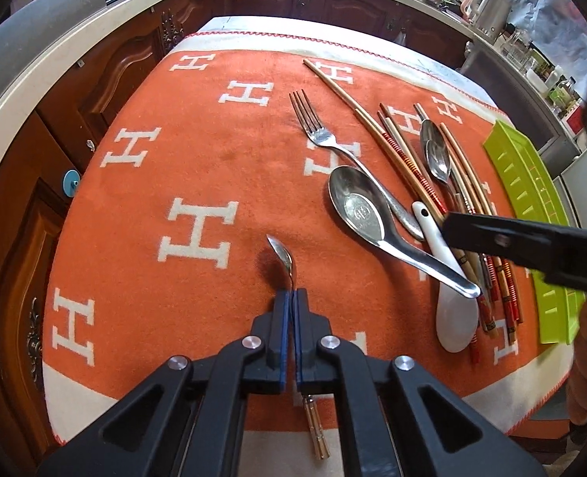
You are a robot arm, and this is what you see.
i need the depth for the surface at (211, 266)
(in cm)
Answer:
13.8 cm.
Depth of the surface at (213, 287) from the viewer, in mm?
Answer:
134 mm.
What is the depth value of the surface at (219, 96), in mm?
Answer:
196 mm.
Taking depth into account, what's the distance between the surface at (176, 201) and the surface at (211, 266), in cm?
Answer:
5.3 cm.
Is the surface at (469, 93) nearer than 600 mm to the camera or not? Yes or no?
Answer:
Yes.
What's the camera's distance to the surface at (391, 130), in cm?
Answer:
20.7 cm.
